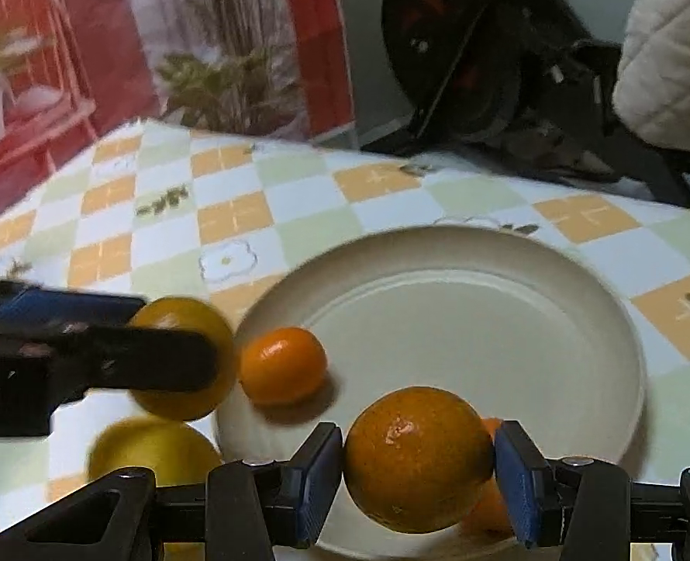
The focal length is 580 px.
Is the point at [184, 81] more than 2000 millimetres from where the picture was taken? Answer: no
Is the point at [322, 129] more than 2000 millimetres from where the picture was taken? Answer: no
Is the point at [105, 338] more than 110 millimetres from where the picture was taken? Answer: yes
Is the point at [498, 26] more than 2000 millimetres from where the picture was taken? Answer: no
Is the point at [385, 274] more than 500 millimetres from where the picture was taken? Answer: no
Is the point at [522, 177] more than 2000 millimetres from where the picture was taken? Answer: no
